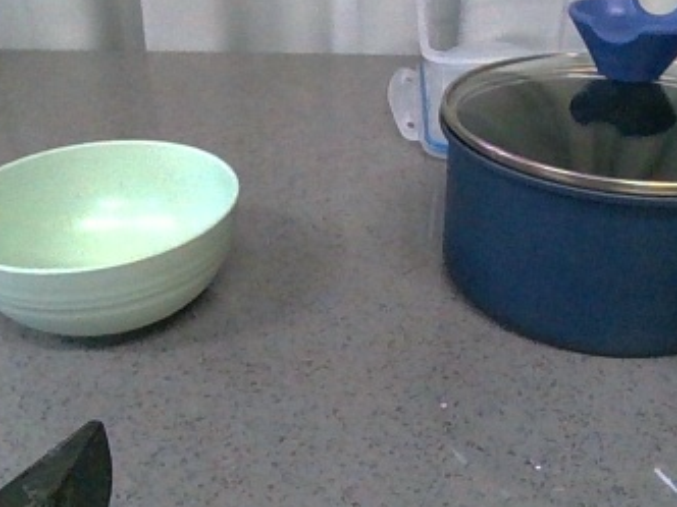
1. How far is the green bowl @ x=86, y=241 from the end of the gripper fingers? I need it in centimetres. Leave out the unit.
35.7
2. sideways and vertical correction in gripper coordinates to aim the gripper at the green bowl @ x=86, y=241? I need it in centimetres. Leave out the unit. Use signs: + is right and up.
[-15.2, -13.2]
